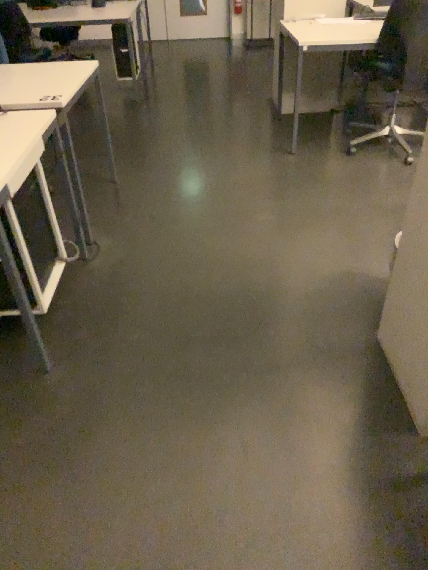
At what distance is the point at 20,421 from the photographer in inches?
63.7

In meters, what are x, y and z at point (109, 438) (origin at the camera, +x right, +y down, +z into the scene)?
(-0.34, 0.52, 1.55)

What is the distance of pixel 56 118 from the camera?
197cm

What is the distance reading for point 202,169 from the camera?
128 inches

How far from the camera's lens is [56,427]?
159 centimetres

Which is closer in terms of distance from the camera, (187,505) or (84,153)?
(187,505)

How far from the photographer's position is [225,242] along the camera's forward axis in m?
2.50

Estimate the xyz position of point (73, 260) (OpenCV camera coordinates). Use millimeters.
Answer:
(-678, -89, 2324)

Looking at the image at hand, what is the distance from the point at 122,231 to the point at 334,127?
83.0 inches

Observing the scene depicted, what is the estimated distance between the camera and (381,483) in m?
1.40

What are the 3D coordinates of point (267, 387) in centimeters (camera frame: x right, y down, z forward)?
(19, 39, 171)

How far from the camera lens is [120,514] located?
135cm

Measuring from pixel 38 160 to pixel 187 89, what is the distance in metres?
3.42

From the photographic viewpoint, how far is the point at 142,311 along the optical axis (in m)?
2.06

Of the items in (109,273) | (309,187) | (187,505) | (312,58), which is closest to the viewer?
(187,505)

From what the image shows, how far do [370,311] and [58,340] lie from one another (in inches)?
50.9

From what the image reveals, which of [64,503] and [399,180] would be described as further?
[399,180]

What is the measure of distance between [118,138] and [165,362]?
2.49 m

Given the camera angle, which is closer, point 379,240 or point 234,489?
point 234,489

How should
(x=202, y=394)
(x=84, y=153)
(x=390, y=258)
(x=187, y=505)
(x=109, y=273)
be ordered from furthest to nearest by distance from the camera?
(x=84, y=153) → (x=109, y=273) → (x=390, y=258) → (x=202, y=394) → (x=187, y=505)

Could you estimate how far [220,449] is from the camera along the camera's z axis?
4.94ft

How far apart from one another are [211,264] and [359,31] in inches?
85.4

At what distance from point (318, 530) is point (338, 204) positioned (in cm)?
191
